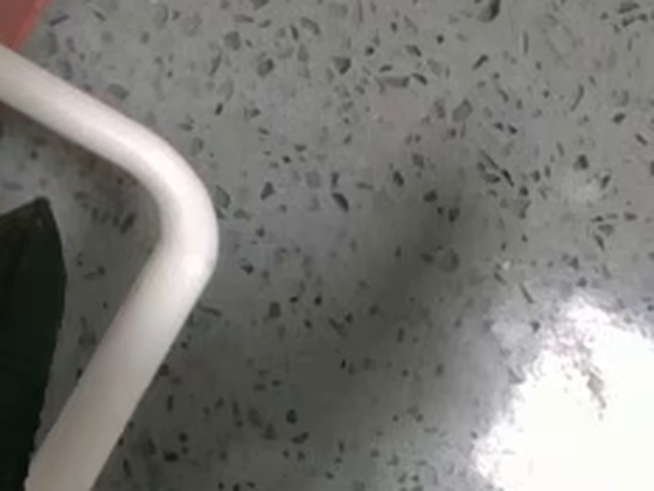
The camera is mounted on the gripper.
| the white loop handle at (133, 352) range from camera | 13.0 centimetres. |
| point (377, 32) depth estimate | 18.1 centimetres. |
| point (366, 430) ↔ point (254, 29) distance | 8.2 centimetres. |
| camera range to point (178, 228) | 13.1 centimetres. |
| distance from camera to point (366, 430) | 17.7 centimetres. |
